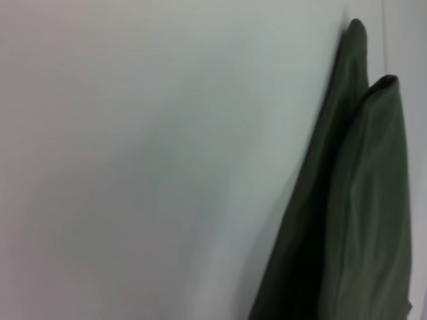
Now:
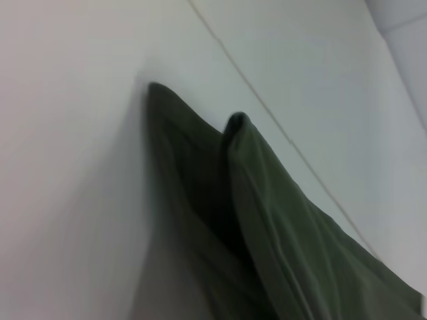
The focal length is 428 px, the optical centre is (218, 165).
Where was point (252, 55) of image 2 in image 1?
[394, 13]
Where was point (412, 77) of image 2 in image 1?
out of view
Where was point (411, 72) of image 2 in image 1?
out of view
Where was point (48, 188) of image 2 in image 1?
[286, 7]
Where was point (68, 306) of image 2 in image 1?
[267, 116]
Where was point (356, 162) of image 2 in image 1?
[410, 165]
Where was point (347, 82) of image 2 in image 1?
[425, 93]
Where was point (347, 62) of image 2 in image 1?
out of view
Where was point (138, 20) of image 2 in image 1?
out of view
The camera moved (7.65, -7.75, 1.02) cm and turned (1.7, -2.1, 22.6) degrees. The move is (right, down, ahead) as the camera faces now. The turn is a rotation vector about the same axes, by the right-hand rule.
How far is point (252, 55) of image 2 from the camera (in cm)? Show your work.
Same point in image 1: (394, 13)
Lens distortion: small
Without the rotation = (394, 13) rotated by (-1.7, 2.1, -22.6) degrees = (340, -34)
Shift in y = -34 − 55 = -89 px
Pixels from centre = -34 − 165 = -199 px
Depth = (focal length × move down − pixels from centre × move ahead) ÷ shift = (428 × (-7.75) − (-199) × 1.02) ÷ (-89) = (-3317 − (-202.98)) ÷ (-89) = -3114.02 ÷ (-89) = 35.0 cm
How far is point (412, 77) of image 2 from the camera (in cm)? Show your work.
Same point in image 1: out of view, so can't triangulate
Estimated depth ≈ 98.3 cm
